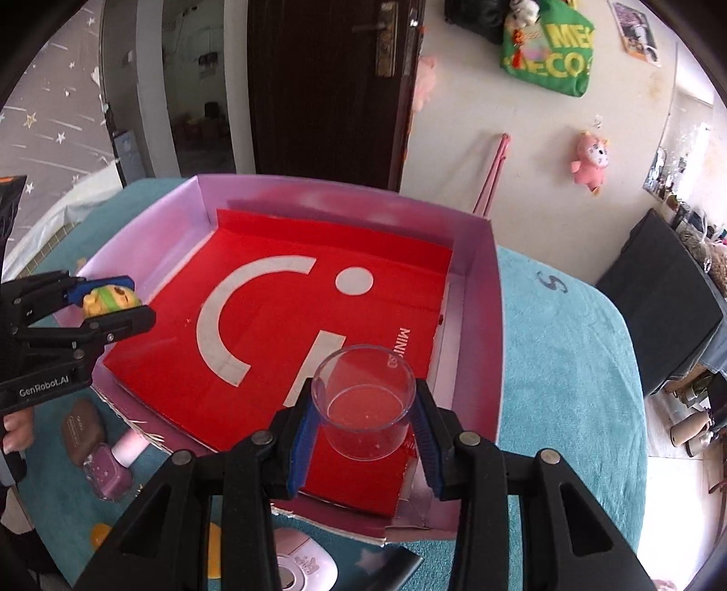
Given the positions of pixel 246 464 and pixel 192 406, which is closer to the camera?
pixel 246 464

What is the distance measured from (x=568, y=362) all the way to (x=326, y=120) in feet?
3.239

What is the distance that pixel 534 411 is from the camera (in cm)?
16.9

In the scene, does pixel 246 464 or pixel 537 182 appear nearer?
pixel 246 464

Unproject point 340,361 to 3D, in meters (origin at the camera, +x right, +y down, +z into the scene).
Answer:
(-0.011, 0.020, 0.122)

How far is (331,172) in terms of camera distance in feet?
3.132

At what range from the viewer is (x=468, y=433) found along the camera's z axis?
7.8cm

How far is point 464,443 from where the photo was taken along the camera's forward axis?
0.241 feet

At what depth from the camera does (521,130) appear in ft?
2.461

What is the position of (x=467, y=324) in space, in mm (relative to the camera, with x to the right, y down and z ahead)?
(74, 7, 192)

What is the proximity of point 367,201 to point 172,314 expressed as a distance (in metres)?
0.196

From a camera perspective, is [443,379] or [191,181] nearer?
[443,379]

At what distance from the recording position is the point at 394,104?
2.060ft

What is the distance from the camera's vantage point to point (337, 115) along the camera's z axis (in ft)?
2.479

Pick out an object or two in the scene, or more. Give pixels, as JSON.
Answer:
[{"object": "clear plastic cup", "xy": [364, 404]}, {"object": "brown case", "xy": [84, 429]}, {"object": "purple nail polish bottle", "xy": [114, 463]}]

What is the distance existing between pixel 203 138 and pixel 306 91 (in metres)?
3.451

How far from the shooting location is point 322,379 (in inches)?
4.45

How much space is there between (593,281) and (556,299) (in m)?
1.263
